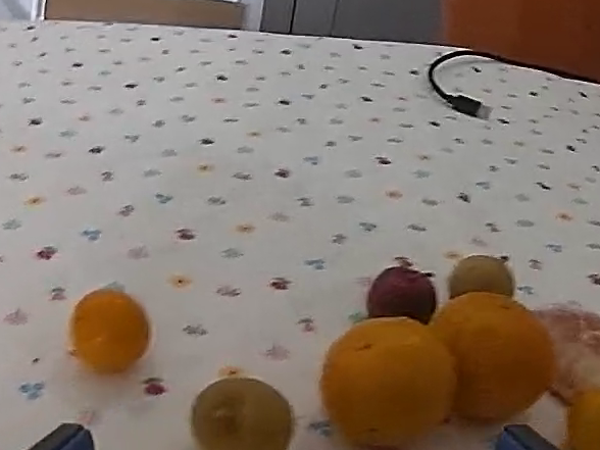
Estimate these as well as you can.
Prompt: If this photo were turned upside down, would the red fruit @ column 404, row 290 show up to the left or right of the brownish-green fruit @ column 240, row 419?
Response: Left

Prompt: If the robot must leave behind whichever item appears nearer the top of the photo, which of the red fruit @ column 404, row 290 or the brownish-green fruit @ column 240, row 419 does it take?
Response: The brownish-green fruit

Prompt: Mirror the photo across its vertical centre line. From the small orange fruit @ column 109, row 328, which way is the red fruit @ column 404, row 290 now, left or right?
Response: Left

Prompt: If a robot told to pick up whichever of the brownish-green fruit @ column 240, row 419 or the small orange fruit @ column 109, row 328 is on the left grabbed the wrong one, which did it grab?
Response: The brownish-green fruit

